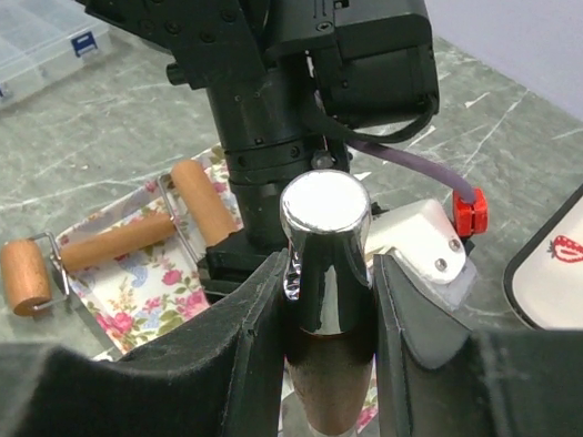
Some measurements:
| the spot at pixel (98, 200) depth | 491 mm |
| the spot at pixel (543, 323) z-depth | 393 mm |
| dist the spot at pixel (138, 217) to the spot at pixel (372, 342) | 389 mm |
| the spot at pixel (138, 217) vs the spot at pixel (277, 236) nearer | the spot at pixel (277, 236) |
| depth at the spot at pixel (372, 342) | 122 mm |
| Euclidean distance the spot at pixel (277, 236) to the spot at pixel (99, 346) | 212 mm |
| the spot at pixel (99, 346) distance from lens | 401 mm |
